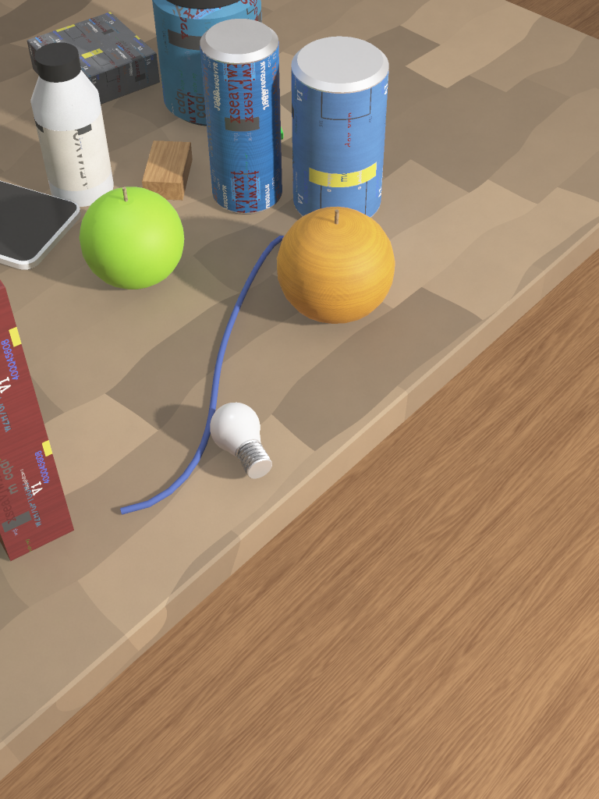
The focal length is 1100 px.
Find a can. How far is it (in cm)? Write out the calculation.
Position in the image: (242, 114)
Edges: (237, 18), (251, 214)
Size in the image = sqrt((251 - 237)^2 + (214 - 18)^2) = 196 px
True size ≈ 13.9 cm
Distance = focal length * true size / size in the image = 1100 * 13.9 / 196 = 78.0 cm
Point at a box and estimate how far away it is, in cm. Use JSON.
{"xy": [106, 55], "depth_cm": 91.5}
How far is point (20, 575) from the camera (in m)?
0.617
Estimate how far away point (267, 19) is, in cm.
100.8
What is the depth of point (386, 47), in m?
0.975
